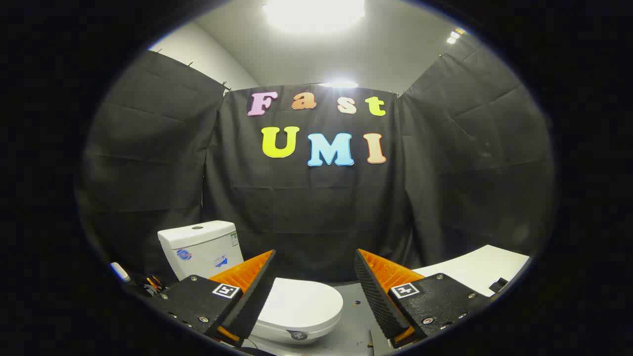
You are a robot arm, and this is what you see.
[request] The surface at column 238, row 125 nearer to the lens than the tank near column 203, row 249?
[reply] no
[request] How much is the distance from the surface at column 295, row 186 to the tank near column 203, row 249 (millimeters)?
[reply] 834 millimeters
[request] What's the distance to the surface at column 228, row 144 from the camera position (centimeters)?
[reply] 119.1 centimeters
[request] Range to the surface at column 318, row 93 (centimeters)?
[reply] 137.9 centimeters
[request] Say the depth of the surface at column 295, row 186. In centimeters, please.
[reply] 116.8 centimeters
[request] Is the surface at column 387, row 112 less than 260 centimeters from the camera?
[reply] yes
